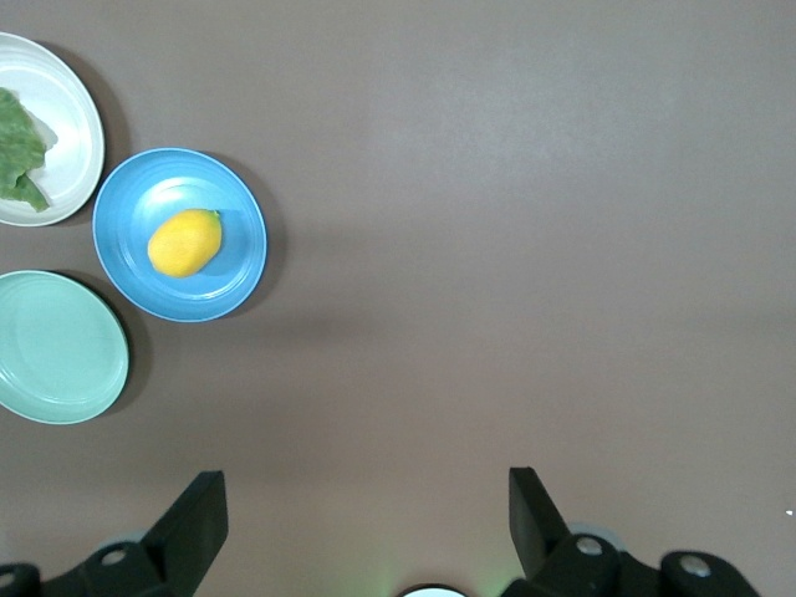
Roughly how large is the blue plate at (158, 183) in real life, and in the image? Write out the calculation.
True size ≈ 20.0 cm
Opposite edges: (180, 148), (180, 321)
Size in pixels = 321 - 148 = 173 px
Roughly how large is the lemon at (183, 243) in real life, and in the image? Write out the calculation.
True size ≈ 9.1 cm
Opposite edges: (157, 270), (216, 211)
Size in pixels = √((216 - 157)² + (270 - 211)²) = 83 px
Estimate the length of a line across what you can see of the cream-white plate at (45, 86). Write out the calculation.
True size ≈ 18.5 cm
Opposite edges: (52, 52), (52, 223)
Size in pixels = 223 - 52 = 171 px
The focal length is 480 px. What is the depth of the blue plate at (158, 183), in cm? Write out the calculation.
Distance from the camera = focal length × true size / size in pixels = 480 × 20.0 / 173 = 55.5 cm
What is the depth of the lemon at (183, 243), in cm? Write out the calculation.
Distance from the camera = focal length × true size / size in pixels = 480 × 9.1 / 83 = 52.6 cm
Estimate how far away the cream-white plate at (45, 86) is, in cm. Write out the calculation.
Distance from the camera = focal length × true size / size in pixels = 480 × 18.5 / 171 = 51.9 cm
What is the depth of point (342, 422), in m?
0.634
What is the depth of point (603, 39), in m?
0.511
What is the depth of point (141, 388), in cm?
63.1
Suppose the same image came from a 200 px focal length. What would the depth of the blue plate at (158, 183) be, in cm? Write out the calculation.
Distance from the camera = focal length × true size / size in pixels = 200 × 20.0 / 173 = 23.1 cm
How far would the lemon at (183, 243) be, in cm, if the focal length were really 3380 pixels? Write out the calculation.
Distance from the camera = focal length × true size / size in pixels = 3380 × 9.1 / 83 = 370.6 cm
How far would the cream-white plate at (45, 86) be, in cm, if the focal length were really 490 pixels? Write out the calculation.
Distance from the camera = focal length × true size / size in pixels = 490 × 18.5 / 171 = 53.0 cm
